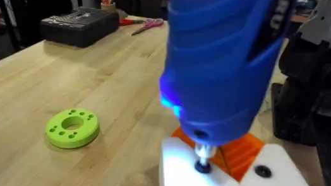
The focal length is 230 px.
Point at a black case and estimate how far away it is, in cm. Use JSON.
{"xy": [81, 25], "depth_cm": 70.5}
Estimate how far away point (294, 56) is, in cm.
39.0
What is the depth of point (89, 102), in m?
0.49
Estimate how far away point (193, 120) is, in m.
0.12
